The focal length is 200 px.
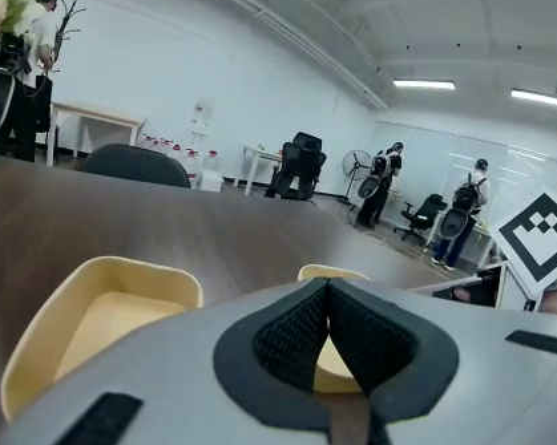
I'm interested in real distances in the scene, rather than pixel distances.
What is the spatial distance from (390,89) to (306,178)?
4018 mm

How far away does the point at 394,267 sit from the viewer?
0.439 metres

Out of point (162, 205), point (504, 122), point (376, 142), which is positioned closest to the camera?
point (162, 205)

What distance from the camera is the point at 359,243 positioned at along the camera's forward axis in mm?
530

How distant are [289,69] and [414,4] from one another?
2326 millimetres

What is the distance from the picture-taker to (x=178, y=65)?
2.176 m

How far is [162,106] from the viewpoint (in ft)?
7.741

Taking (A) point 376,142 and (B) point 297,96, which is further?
(A) point 376,142

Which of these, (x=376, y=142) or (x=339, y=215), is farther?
(x=376, y=142)

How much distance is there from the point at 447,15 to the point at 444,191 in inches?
125.21

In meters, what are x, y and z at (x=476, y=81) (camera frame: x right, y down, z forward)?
(3.865, -2.680, 2.111)

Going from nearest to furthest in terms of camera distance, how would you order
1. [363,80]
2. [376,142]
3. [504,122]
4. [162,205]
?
[162,205] < [504,122] < [363,80] < [376,142]

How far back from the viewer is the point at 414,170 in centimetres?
352.4

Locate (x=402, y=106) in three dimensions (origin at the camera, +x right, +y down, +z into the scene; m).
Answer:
(2.860, -2.682, 3.607)

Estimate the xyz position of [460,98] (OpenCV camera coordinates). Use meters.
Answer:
(3.691, -2.439, 2.529)

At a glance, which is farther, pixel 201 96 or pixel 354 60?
pixel 354 60

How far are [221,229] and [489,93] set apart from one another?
5.078 metres

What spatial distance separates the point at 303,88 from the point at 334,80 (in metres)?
0.828

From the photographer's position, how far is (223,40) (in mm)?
2227

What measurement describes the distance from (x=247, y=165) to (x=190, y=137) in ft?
3.359

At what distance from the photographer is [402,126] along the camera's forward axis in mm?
3669

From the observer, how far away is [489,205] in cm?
239.5

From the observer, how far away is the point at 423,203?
325.3cm
